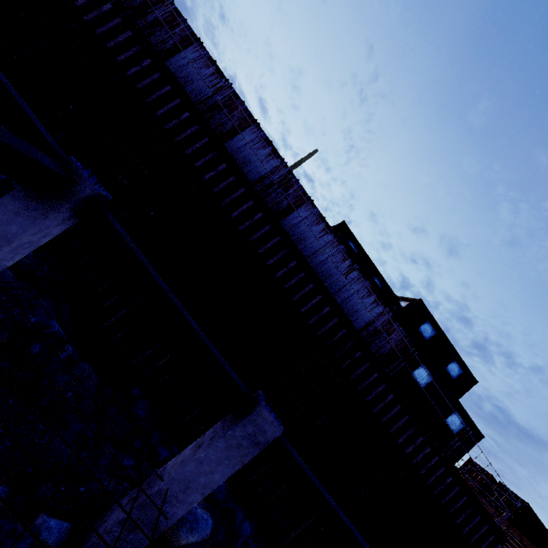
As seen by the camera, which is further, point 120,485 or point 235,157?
point 235,157

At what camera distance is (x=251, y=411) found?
466cm

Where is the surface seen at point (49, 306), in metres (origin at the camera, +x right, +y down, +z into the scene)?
(-5.83, 0.86, 7.11)

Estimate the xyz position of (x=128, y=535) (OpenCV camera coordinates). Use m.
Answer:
(-2.31, 4.13, 4.33)

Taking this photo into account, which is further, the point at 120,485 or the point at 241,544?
the point at 241,544

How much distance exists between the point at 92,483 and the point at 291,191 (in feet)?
36.2

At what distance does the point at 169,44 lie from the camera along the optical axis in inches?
443

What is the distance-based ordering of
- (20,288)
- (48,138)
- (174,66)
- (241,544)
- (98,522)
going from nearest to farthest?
(48,138) < (98,522) < (20,288) < (241,544) < (174,66)

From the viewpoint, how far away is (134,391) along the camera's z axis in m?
8.42

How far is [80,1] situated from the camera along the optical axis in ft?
27.9

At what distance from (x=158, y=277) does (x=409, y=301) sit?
600 inches

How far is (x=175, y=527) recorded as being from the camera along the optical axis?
5.62 metres

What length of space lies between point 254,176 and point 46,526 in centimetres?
1131

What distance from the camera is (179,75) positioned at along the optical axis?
1130 centimetres

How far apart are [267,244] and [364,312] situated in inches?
235

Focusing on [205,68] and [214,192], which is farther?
[205,68]

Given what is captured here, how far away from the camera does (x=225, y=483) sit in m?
8.89

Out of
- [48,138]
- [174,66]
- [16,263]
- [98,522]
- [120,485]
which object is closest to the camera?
[48,138]

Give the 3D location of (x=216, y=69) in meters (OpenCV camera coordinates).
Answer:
(-2.42, -8.56, 11.48)

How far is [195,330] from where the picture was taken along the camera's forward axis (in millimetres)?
4586

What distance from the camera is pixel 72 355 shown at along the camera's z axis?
22.0 ft

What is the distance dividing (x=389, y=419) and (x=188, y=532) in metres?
7.43

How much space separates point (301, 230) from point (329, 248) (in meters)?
1.47
